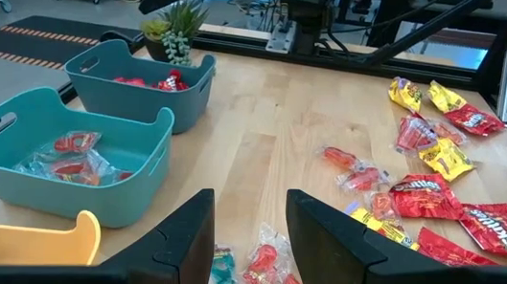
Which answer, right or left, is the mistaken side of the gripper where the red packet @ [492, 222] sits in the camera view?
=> left
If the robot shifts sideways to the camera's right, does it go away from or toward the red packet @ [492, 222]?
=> toward
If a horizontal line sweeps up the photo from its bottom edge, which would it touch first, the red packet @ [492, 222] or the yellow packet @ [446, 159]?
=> the red packet
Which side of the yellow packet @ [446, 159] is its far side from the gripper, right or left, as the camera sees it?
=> right
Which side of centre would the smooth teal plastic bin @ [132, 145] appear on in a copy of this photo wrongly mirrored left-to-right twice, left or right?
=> left
